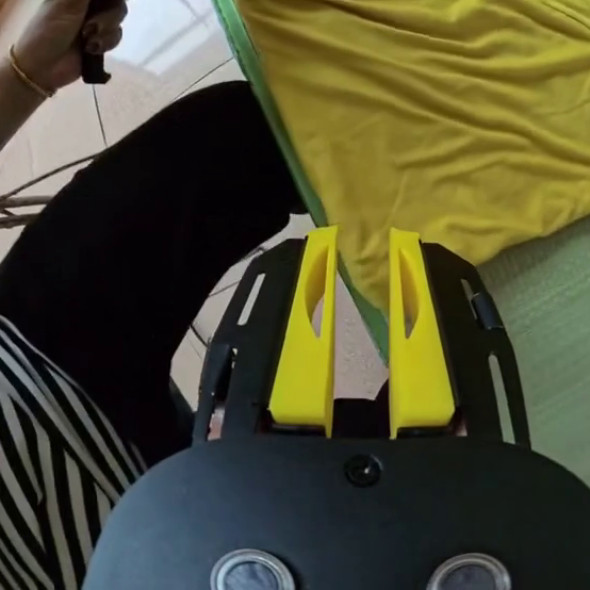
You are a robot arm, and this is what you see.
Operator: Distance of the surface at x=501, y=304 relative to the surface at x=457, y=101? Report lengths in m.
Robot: About 0.24 metres.
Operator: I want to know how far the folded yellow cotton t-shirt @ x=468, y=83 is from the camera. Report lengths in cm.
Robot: The folded yellow cotton t-shirt @ x=468, y=83 sits about 23 centimetres away.
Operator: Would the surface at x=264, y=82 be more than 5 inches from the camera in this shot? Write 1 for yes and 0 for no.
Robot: 1
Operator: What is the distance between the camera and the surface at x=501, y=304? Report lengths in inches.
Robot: Its depth is about 12 inches.
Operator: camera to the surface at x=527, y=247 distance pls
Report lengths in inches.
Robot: Approximately 11 inches.
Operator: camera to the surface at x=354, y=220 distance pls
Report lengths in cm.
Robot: Maybe 31 centimetres.
